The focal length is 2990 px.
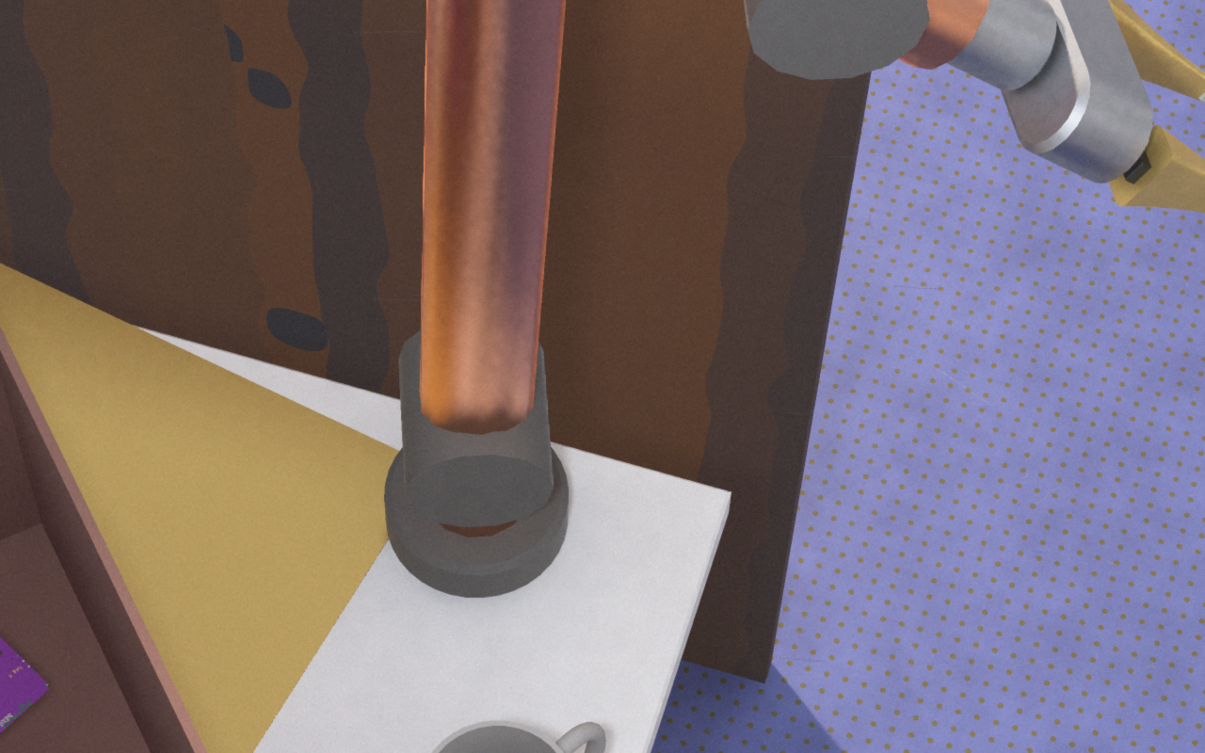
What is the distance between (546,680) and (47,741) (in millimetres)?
272

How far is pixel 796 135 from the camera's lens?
1793 millimetres

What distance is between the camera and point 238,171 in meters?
2.01

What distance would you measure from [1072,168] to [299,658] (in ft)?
1.78

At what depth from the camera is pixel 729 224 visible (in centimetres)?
189.2

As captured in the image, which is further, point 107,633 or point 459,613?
point 459,613

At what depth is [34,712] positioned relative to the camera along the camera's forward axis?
161.8 centimetres

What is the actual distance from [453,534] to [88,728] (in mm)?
224

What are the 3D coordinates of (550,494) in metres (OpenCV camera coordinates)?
(-0.028, 0.063, 1.584)

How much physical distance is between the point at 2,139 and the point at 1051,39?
0.96 m

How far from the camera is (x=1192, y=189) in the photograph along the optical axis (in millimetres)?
1368

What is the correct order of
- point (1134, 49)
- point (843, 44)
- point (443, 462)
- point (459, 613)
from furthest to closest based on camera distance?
point (459, 613), point (443, 462), point (1134, 49), point (843, 44)

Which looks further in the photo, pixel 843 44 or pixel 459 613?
pixel 459 613

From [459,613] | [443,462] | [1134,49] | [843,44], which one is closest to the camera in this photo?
[843,44]

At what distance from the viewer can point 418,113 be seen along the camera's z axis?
189.3 centimetres

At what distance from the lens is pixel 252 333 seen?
219.2 cm

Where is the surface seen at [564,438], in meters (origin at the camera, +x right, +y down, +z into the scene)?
(-0.028, 0.045, 2.182)

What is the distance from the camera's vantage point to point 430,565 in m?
1.64

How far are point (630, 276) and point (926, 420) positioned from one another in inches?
25.13

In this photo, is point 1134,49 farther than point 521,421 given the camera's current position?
No

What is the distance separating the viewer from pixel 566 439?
85.93 inches

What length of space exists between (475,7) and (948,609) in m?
1.30

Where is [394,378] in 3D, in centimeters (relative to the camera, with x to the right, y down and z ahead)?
(-15.2, 0.2, 218.5)
